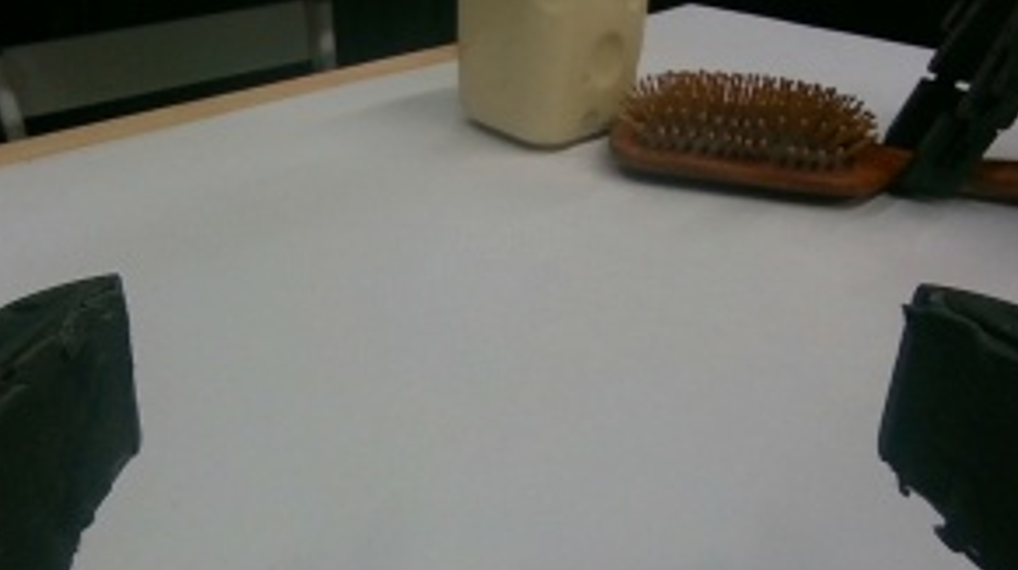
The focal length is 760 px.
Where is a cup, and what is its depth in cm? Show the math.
Position in the image: (554, 22)
Edges: (460, 29), (641, 29)
Size in the image = 641 − 460 = 181 px
Physical size ≈ 9.8 cm
Depth = focal length × physical size / size in the image = 760 × 9.8 / 181 = 41.1 cm
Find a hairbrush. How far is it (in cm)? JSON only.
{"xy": [816, 138], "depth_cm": 35.5}
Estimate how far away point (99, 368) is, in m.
0.082
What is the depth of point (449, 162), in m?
0.406
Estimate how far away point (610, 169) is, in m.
0.395
